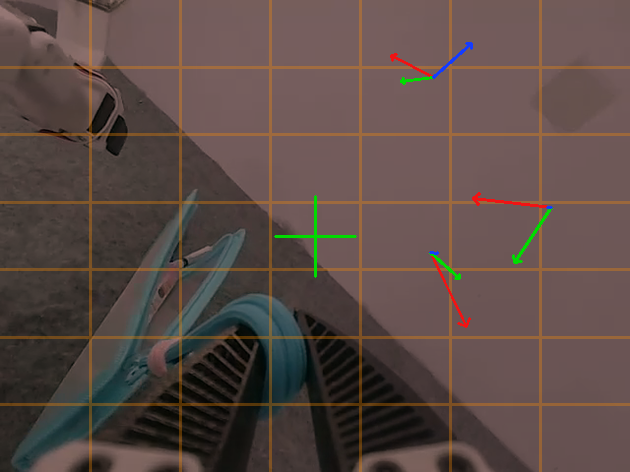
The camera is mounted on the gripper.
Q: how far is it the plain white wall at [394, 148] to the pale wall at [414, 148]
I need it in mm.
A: 26 mm
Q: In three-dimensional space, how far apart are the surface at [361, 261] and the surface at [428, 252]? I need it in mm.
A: 95 mm
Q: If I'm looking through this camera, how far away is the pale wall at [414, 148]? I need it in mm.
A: 549 mm
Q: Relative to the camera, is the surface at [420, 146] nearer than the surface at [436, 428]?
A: No
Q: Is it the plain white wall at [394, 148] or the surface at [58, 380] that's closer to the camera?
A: The surface at [58, 380]
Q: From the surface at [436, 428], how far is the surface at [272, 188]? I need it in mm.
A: 582 mm
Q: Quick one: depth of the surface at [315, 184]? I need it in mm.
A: 617 mm
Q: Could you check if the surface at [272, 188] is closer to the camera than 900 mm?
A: Yes
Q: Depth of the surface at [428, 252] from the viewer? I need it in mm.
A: 582 mm
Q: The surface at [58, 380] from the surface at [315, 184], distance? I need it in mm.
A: 383 mm
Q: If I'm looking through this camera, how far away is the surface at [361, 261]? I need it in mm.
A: 624 mm
